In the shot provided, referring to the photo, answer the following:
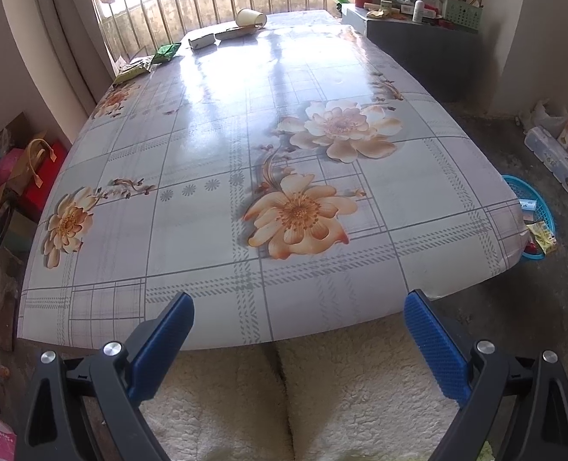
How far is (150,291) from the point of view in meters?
0.191

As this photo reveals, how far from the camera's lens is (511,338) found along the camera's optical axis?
48.7cm

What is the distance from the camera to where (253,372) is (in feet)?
0.636

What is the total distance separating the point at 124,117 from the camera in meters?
0.350

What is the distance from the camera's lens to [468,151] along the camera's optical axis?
0.741ft

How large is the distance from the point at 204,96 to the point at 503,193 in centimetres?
39.6

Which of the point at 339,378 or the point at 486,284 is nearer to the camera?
the point at 339,378

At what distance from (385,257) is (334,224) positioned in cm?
4.8

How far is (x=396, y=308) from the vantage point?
0.546ft

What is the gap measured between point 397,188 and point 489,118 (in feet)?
4.292

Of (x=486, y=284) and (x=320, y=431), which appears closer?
(x=320, y=431)

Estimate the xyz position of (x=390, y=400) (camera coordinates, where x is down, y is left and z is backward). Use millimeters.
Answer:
(134, -80, -163)

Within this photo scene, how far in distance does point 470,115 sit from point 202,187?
1327 millimetres

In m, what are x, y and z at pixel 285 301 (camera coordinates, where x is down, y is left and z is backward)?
(0.049, -0.001, -0.177)

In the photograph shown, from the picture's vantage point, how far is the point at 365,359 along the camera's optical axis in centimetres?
18.2

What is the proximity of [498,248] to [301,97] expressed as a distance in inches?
10.97

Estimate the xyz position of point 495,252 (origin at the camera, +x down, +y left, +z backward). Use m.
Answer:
(0.020, -0.176, -0.169)

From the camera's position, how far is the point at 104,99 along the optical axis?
42.2cm

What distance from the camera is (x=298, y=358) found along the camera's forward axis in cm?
20.2

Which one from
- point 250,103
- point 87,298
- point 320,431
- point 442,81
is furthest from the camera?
point 442,81

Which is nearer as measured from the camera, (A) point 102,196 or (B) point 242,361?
(B) point 242,361

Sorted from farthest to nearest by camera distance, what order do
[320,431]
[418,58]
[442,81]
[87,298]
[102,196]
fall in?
[442,81], [418,58], [102,196], [87,298], [320,431]

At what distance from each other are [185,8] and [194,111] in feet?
6.973
